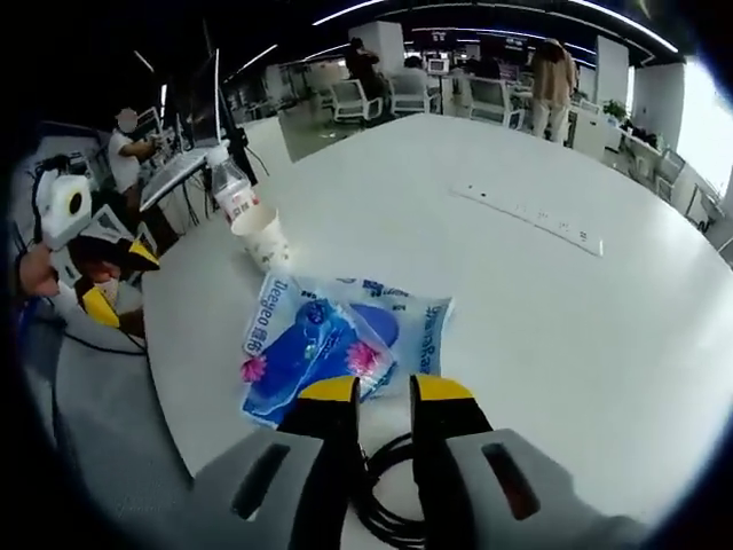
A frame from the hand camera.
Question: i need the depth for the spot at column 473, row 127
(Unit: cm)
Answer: Roughly 70.7 centimeters from the viewpoint.

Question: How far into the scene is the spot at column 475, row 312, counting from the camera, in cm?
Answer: Estimated at 23.8 centimeters.

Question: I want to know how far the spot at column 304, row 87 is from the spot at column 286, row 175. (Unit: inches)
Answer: Straight line: 200.2 inches.

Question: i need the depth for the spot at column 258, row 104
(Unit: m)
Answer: I'd say 3.930 meters.

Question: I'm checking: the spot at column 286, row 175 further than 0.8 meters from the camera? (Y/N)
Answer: N

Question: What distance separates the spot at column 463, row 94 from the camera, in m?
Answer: It's 3.754 meters away.

